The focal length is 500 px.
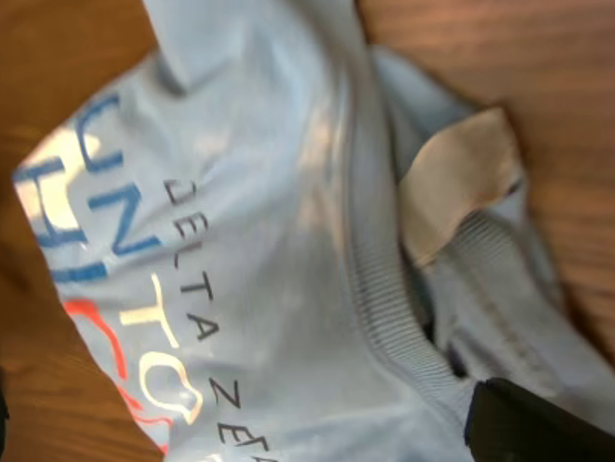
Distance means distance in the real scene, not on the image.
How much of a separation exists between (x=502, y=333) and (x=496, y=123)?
6.9cm

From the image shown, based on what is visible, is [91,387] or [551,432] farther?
[91,387]

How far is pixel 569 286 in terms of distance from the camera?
0.579 feet

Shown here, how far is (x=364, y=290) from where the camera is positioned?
17.8 centimetres

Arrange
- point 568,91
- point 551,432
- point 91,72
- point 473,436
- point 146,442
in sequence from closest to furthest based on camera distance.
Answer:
point 551,432 → point 473,436 → point 568,91 → point 91,72 → point 146,442

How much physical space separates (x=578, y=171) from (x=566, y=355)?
0.200 feet

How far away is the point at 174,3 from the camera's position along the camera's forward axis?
17.2cm

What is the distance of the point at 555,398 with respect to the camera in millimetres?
181

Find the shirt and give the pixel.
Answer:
(256, 254)

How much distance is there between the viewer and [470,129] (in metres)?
0.17

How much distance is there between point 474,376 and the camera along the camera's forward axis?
179mm

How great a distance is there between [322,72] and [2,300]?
269 millimetres

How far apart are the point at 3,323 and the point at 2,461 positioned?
14.0 centimetres

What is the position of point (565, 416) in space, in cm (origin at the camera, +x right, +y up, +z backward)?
(3.8, -2.8, -8.1)

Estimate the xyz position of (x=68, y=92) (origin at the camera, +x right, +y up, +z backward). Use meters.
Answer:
(-0.119, 0.069, -0.232)

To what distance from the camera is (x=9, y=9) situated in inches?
9.10

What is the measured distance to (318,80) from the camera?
0.17 meters

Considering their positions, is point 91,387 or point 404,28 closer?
point 404,28
